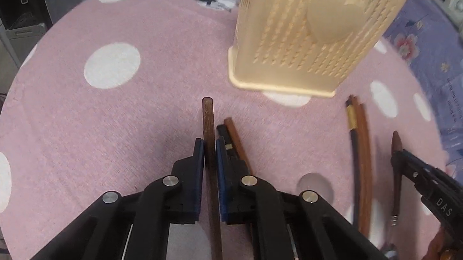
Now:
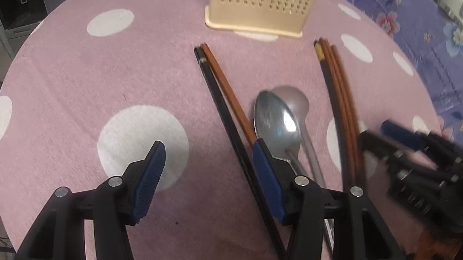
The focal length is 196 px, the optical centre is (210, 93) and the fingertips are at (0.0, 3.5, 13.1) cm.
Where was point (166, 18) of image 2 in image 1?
[180, 65]
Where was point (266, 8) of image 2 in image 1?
[304, 69]
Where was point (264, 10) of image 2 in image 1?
[301, 71]
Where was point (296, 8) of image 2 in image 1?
[337, 70]
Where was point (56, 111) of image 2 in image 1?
[59, 194]
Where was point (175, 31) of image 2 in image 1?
[192, 89]
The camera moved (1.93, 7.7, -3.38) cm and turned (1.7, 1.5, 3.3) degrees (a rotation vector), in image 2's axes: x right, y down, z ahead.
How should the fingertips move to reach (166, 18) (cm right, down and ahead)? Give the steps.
Same point in image 1: (180, 65)
Lens distortion: too large to triangulate
Depth by eye ≈ 23.8 cm
Right of the camera ≈ -5.7 cm
Down from the camera ≈ -9.8 cm
From the fingertips = (right, down, depth) - fingertips = (-5.7, -9.8, 23.8) - (0.0, 3.5, 13.1) = (-5.7, -13.3, 10.7) cm
Between the fingers? no
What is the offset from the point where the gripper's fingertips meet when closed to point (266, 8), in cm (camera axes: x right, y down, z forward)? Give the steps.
Same point in image 1: (304, 69)
Lens distortion: too large to triangulate
Depth by eye ≈ 20.9 cm
Right of the camera ≈ 6.6 cm
Down from the camera ≈ -10.0 cm
From the fingertips = (right, down, depth) - fingertips = (6.6, -10.0, 20.9) - (0.0, 3.5, 13.1) = (6.6, -13.5, 7.8) cm
Between the fingers? no
